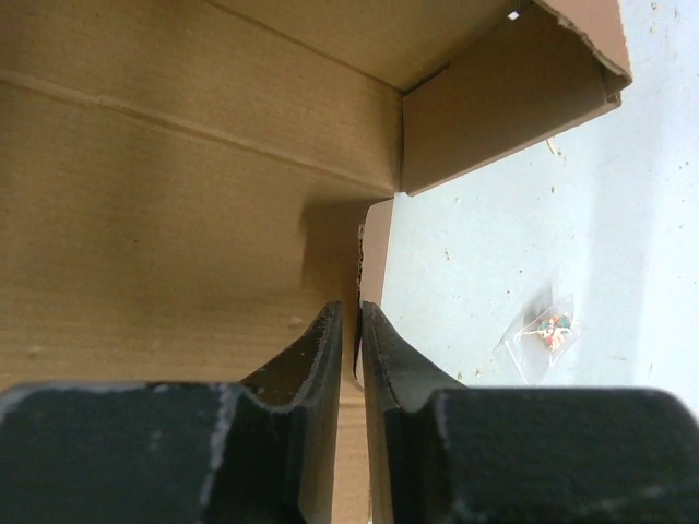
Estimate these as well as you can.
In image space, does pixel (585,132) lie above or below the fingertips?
Above.
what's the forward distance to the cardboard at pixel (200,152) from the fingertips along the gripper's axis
0.045 m.
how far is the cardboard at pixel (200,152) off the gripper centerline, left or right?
Left by 0.055 m.
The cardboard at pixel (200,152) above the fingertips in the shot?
Yes.
